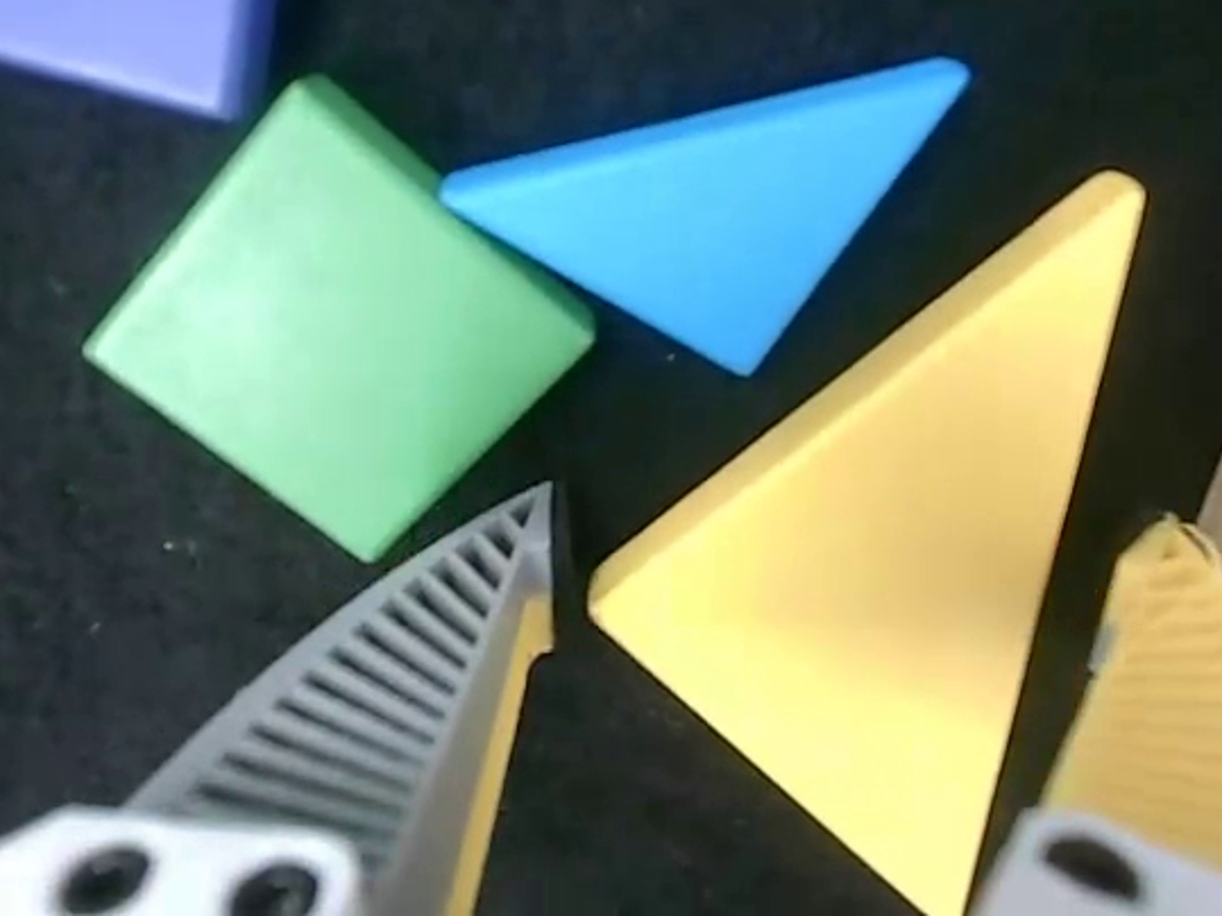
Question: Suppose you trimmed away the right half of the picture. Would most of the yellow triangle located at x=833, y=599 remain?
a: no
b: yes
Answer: a: no

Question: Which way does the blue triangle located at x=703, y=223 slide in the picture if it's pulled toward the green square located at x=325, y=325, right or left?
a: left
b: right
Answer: a: left

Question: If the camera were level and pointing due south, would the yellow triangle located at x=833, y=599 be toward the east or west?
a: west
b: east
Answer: a: west

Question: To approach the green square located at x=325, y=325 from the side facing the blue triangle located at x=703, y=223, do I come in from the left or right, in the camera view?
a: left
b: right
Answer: b: right

